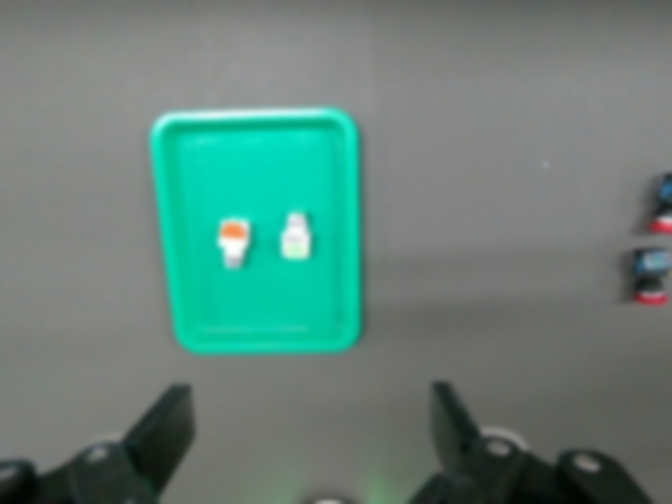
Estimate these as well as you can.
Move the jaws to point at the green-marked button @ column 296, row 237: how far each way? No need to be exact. It needs 47mm to the left and 54mm up.
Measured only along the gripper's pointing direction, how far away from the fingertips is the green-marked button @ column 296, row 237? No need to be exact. Around 384mm to go.
